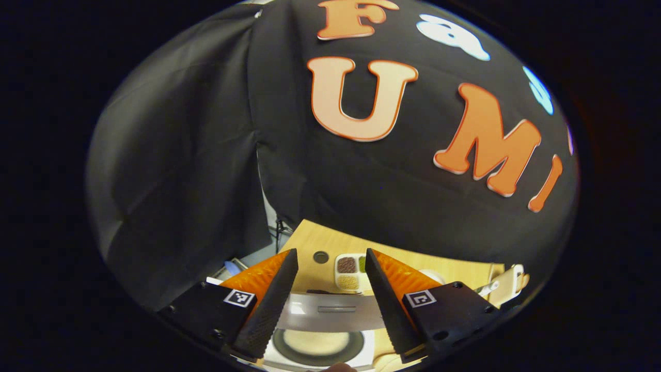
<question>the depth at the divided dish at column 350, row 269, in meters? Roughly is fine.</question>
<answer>0.51 m</answer>
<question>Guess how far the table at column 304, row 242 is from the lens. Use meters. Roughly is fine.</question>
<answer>0.61 m</answer>
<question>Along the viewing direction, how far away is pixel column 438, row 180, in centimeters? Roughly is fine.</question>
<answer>44 cm</answer>
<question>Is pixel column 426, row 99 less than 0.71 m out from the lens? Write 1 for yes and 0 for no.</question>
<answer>1</answer>
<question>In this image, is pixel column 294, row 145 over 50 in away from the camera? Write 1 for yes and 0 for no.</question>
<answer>0</answer>
